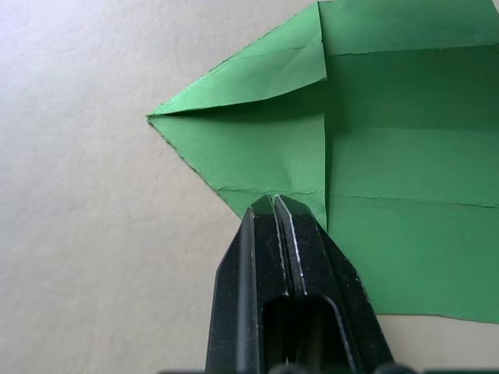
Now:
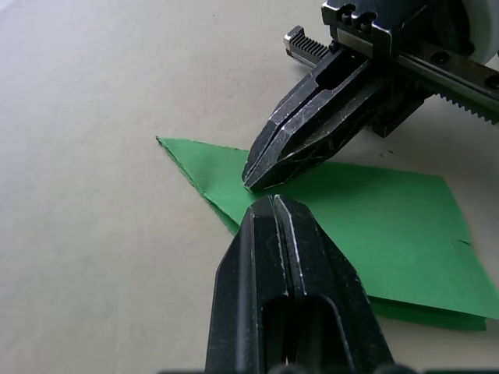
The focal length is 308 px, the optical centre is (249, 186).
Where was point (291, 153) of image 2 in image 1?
moved
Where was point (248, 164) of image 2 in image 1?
moved
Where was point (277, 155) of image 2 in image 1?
moved
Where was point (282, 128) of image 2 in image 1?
moved
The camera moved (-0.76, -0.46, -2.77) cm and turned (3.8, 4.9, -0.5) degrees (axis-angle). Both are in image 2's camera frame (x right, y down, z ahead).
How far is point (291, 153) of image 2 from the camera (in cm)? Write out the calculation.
Match in image 1: it moved, so can't triangulate
Depth ≈ 12.3 cm
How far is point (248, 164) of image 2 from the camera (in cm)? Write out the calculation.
Match in image 1: it moved, so can't triangulate
Depth ≈ 13.1 cm
